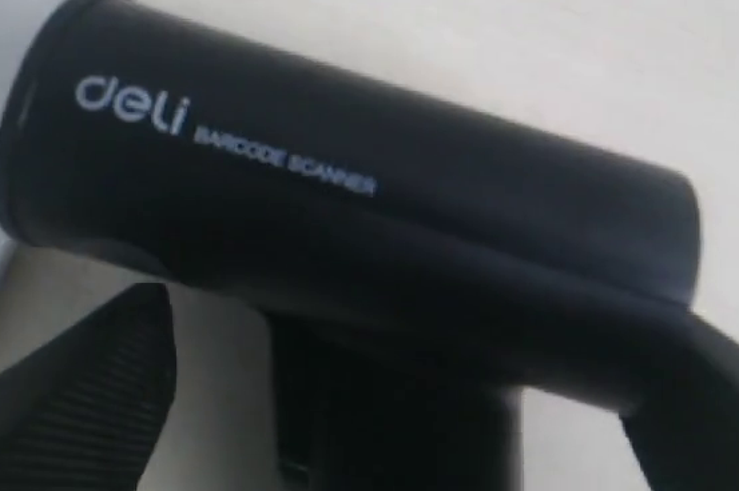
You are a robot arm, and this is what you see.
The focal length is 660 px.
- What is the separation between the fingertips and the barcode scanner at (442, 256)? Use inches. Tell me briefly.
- The barcode scanner at (442, 256) sits 1.7 in from the gripper's fingertips.
